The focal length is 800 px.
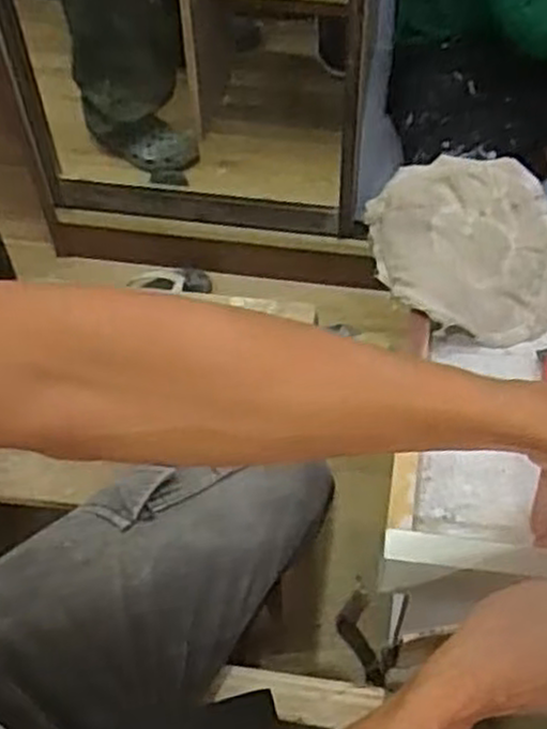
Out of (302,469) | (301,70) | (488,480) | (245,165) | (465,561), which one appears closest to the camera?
(465,561)

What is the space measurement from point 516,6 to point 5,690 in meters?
1.125

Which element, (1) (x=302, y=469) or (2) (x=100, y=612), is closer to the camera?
(2) (x=100, y=612)

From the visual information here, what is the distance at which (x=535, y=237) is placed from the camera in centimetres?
68.3

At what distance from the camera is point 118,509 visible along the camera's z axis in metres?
0.580

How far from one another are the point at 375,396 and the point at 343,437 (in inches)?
0.97

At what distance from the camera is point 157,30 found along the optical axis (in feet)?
5.077

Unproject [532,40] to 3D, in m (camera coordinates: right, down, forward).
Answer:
(0.387, -0.475, 1.220)

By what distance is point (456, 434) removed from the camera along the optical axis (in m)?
0.385

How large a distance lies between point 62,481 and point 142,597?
0.947 feet

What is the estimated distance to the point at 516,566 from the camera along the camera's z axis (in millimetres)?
488

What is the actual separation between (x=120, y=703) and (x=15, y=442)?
0.275 m

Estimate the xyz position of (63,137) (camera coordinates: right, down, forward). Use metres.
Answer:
(-0.422, -0.452, 1.715)

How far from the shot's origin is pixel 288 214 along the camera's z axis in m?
1.360

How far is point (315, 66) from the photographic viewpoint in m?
1.885

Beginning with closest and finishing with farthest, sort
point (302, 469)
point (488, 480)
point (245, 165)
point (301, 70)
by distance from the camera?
point (488, 480)
point (302, 469)
point (245, 165)
point (301, 70)

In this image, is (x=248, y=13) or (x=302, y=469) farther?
(x=248, y=13)

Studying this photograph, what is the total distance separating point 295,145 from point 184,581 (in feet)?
4.334

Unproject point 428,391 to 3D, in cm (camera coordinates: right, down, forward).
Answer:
(7.2, 1.3, 36.7)

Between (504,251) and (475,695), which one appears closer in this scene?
(475,695)

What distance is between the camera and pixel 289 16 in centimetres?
189.6

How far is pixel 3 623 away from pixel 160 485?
0.143 metres

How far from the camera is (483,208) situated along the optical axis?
69.6 cm
